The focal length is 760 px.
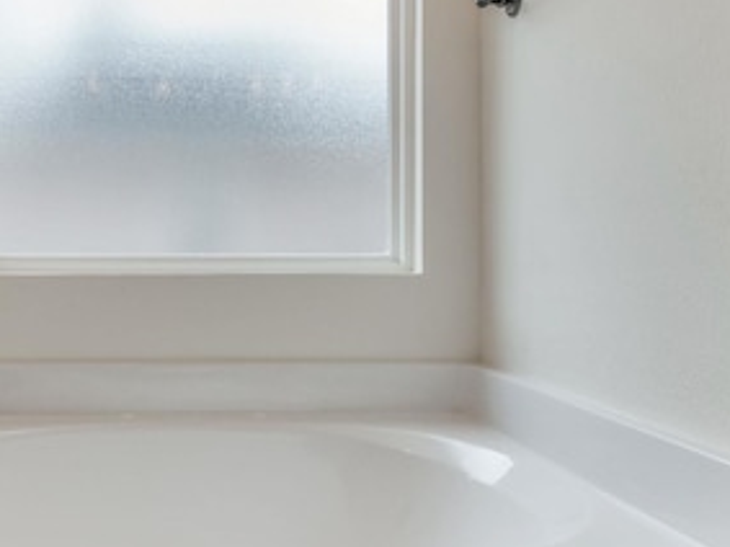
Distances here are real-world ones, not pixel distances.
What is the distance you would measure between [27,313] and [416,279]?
87cm

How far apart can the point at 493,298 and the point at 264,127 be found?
646 millimetres

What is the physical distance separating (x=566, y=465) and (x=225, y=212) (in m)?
0.90

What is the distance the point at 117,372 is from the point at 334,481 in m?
0.51

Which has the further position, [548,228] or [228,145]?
[228,145]

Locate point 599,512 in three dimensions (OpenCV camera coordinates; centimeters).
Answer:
(30, 32, 108)

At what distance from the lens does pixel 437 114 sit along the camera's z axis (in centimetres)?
180

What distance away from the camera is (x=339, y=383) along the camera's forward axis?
169 centimetres

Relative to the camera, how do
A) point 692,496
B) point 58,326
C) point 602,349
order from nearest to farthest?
point 692,496, point 602,349, point 58,326

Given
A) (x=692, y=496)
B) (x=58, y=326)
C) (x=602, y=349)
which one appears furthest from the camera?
(x=58, y=326)

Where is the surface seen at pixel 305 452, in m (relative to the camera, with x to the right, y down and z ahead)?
(-0.13, 0.37, 1.55)

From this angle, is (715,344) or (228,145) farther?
(228,145)

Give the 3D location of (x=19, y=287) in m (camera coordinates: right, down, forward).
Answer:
(-0.76, 0.03, 1.55)

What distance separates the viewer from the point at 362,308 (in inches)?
68.3

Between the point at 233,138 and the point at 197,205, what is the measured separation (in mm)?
180

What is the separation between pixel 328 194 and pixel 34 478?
0.91 meters

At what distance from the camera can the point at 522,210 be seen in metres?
1.61

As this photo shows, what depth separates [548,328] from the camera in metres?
1.49

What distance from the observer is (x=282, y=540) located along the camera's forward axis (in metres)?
1.52

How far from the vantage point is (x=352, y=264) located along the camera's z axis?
70.8 inches

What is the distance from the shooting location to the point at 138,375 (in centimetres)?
158

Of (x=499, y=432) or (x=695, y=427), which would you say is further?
(x=499, y=432)

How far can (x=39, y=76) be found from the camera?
167cm
